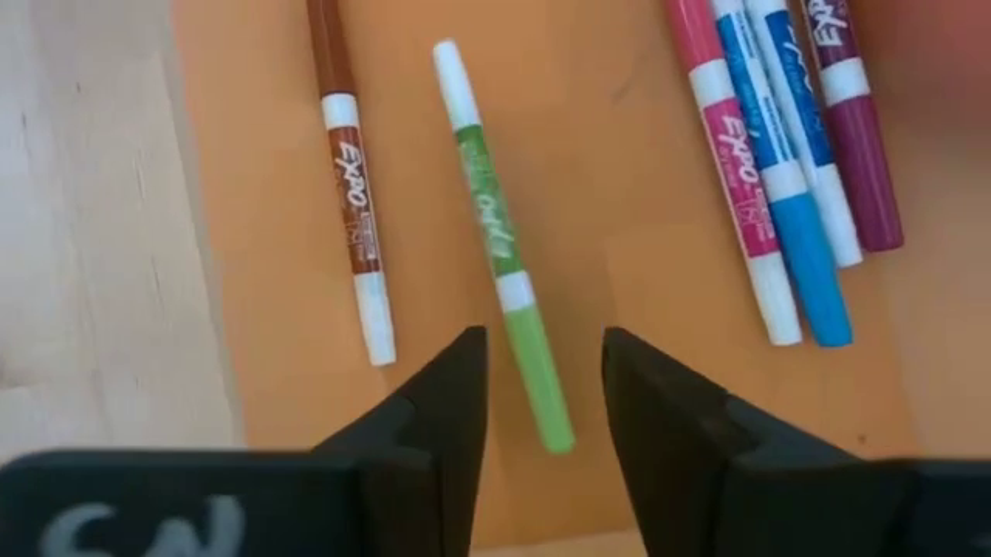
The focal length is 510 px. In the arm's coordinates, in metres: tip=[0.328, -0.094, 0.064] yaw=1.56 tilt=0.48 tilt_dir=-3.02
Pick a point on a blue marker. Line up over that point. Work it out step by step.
Blue marker: pixel (793, 203)
Spot straight below the gripper: (542, 360)
Offset right in the picture ≈ 0.073 m
Offset up in the picture ≈ 0.046 m
Picture right, in the arm's axes = (cos(yaw), sin(yaw)) = (cos(1.56), sin(1.56)) = (0.011, 1.000)
Picture up, in the arm's axes = (-sin(yaw), cos(yaw)) = (-1.000, 0.011)
Move = offset right × picture right + offset up × picture up = 0.073 × (0.011, 1.000) + 0.046 × (-1.000, 0.011) = (-0.045, 0.074) m
New position = tip + move = (0.328, -0.094) + (-0.045, 0.074) = (0.283, -0.020) m
Length of the move = √((-0.045)² + 0.074²) = 0.087 m
Lined up to begin with (within 0.02 m)? 0.087 ≥ 0.02, so no
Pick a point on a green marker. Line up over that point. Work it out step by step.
Green marker: pixel (517, 300)
Spot straight below the gripper: (542, 360)
Offset right in the picture ≈ -0.007 m
Offset up in the picture ≈ 0.019 m
Picture right, in the arm's axes = (cos(yaw), sin(yaw)) = (cos(1.56), sin(1.56)) = (0.011, 1.000)
Picture up, in the arm's axes = (-sin(yaw), cos(yaw)) = (-1.000, 0.011)
Move = offset right × picture right + offset up × picture up = -0.007 × (0.011, 1.000) + 0.019 × (-1.000, 0.011) = (-0.019, -0.007) m
New position = tip + move = (0.328, -0.094) + (-0.019, -0.007) = (0.309, -0.101) m
Length of the move = √((-0.019)² + (-0.007)²) = 0.02025 m
Lined up to begin with (within 0.02 m)? 0.02025 ≥ 0.02, so no
